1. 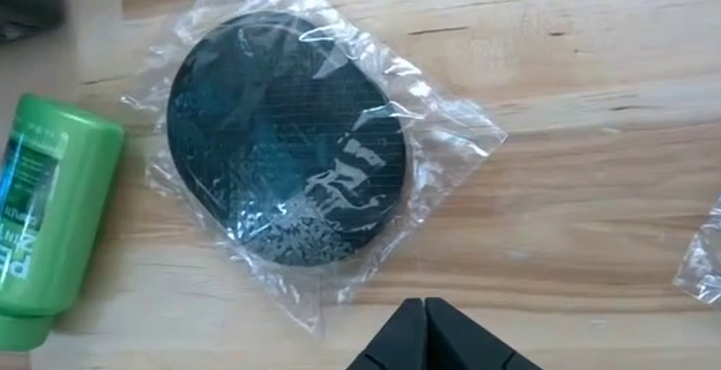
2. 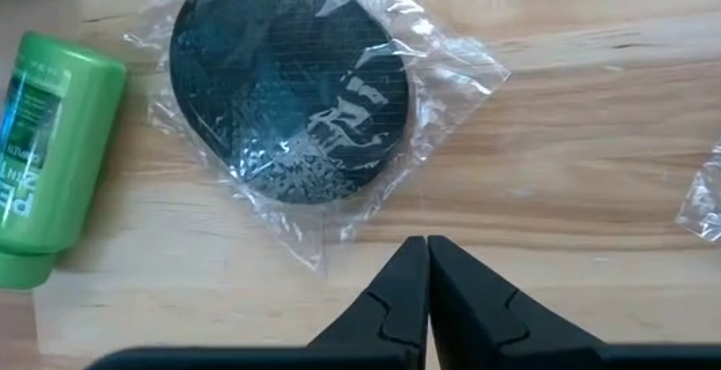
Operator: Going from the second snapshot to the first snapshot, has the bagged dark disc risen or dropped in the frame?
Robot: dropped
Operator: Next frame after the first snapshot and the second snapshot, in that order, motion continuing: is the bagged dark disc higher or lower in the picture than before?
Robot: higher
